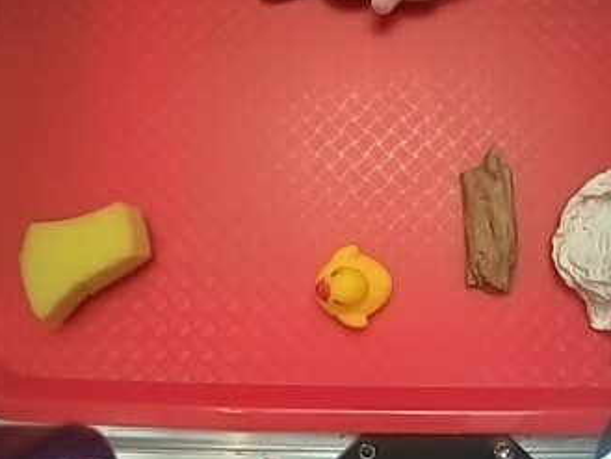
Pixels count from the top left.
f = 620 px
**Compute the depth of point <80, 32> in camera coordinates. A rough figure will do.**
The z-distance from the camera to point <80, 32> is 34 centimetres.

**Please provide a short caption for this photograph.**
Assorted small objects on a red tray

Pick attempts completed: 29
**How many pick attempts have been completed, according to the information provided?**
29 pick attempts

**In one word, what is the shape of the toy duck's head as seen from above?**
Round

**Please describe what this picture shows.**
The picture shows a yellow sponge, a yellow rubber duck, a piece of brown wood and a whitish, rough-textured object resting on a textured red tray.

**How far is the red tray seen at <340, 402> located from the yellow duck seen at <353, 285>? A rough figure will do.**
The Euclidean distance from the red tray seen at <340, 402> to the yellow duck seen at <353, 285> measures 6 centimetres.

